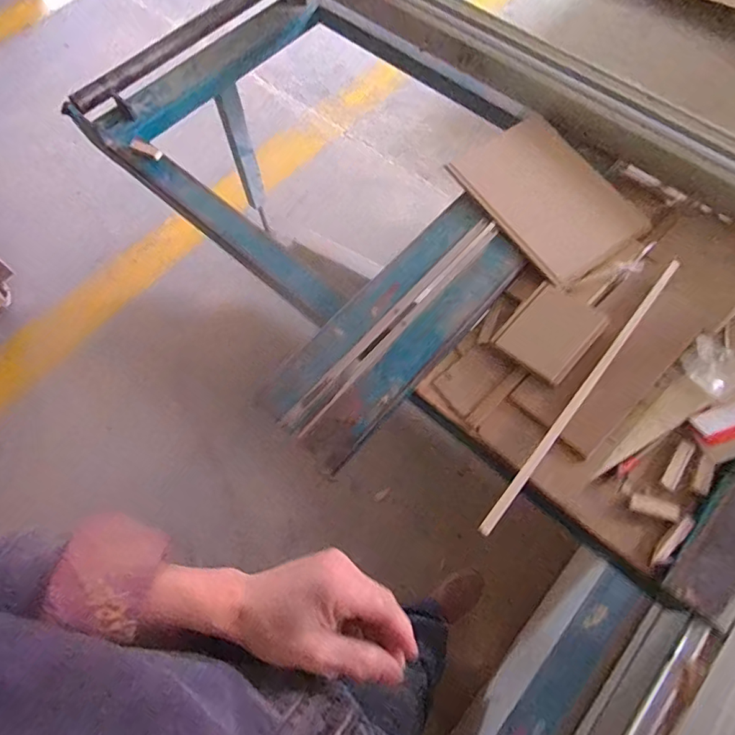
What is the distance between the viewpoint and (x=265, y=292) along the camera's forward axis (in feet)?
5.242

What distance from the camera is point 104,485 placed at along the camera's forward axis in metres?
1.458

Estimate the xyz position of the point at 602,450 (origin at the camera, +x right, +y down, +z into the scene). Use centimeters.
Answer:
(29.7, 10.6, 62.1)

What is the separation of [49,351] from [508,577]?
5.394 feet

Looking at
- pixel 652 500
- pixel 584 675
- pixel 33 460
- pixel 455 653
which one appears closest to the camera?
pixel 652 500

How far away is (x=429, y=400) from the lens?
67.6cm

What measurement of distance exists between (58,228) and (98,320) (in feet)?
1.347

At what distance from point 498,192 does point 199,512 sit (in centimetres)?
117.9

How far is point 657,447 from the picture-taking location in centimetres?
63.0

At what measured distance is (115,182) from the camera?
1.895 metres

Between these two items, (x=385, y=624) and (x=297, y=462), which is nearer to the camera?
(x=385, y=624)

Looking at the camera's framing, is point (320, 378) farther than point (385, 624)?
Yes

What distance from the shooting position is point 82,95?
0.891 metres

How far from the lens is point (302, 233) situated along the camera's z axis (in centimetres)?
167.7

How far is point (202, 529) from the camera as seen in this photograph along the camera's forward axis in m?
1.401

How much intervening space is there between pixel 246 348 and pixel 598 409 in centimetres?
118.2

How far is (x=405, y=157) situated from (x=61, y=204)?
134.0 centimetres

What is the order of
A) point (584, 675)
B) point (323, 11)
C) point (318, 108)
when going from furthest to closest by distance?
point (318, 108)
point (323, 11)
point (584, 675)

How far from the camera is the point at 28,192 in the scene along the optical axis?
76.01 inches

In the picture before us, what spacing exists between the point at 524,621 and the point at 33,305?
5.919ft

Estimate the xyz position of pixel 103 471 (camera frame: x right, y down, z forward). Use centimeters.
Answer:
(-79.8, 31.4, 148.4)

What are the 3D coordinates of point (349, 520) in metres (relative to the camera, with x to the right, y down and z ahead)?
(-0.051, 0.426, 1.369)

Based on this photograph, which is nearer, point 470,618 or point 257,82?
point 470,618
